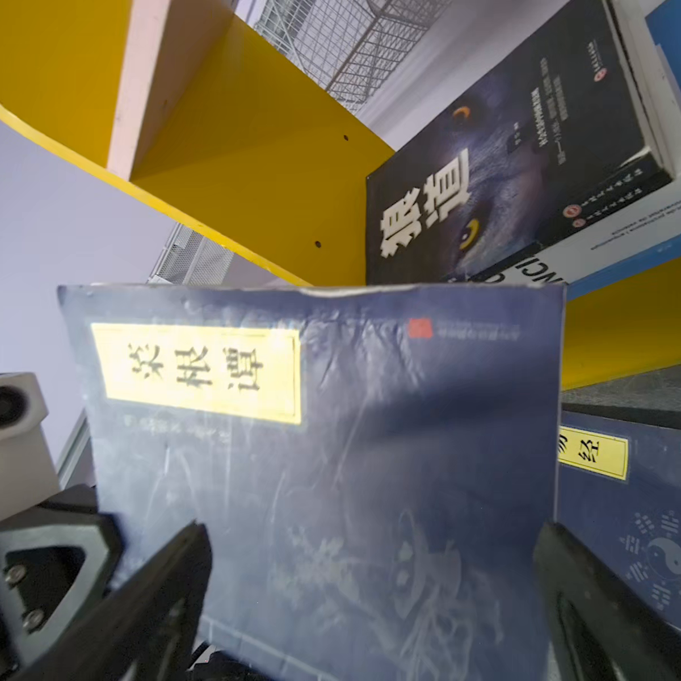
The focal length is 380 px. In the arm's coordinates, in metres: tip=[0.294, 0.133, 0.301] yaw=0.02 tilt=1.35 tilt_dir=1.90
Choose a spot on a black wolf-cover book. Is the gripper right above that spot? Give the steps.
Black wolf-cover book: at (534, 157)
Going straight down, the gripper lands at: (453, 565)
Gap right in the image ≈ 0.059 m
Gap up in the image ≈ 0.195 m
Image right, in the arm's axes = (cos(yaw), sin(yaw)) = (cos(0.02), sin(0.02)) = (1.000, 0.020)
Image up, in the arm's axes = (-sin(yaw), cos(yaw)) = (-0.020, 1.000)
Move = gap right · image right + gap up · image up = 0.059 · (1.000, 0.020) + 0.195 · (-0.020, 1.000) = (0.055, 0.196) m
Target = tip + move = (0.294, 0.133) + (0.055, 0.196) = (0.349, 0.329) m
Length of the move = √(0.055² + 0.196²) = 0.204 m
Lined up (within 0.02 m)? 0.204 ≥ 0.02, so no
